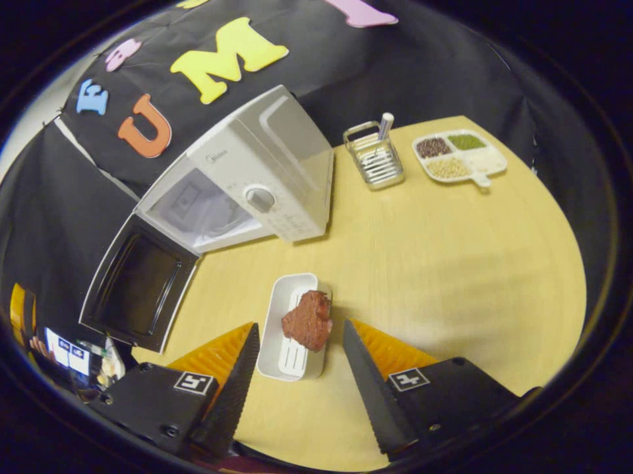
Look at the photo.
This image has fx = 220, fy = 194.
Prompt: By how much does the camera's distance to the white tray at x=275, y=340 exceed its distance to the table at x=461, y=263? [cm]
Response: 4.1

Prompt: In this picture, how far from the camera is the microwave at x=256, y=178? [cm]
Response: 24.1

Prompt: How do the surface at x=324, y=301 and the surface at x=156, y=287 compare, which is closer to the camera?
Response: surface at x=324, y=301

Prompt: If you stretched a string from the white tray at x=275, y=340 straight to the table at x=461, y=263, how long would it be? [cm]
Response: 26.5

